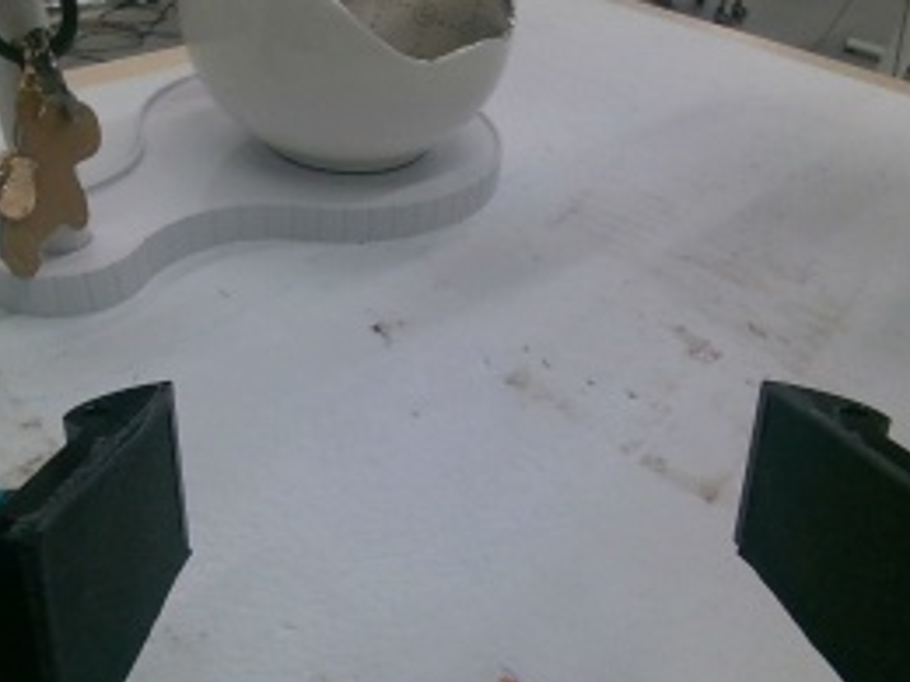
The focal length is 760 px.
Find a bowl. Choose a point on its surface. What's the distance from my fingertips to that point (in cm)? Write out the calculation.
Where the fingertips would meet: at (460, 470), depth ≈ 11.4 cm
Bowl: at (351, 78), depth ≈ 27.5 cm
Forward = object depth − fingertip depth = 27.5 − 11.4 = 16.1 cm
Right of the fingertips ≈ -2.6 cm
Down from the fingertips ≈ -13.1 cm
Straight-line distance = √(forward² + right² + down²) = √(16.1² + (-2.6)² + (-13.1)²) = 20.9 cm
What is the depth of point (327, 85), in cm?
27.7
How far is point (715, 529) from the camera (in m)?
0.21
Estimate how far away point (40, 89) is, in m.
0.22
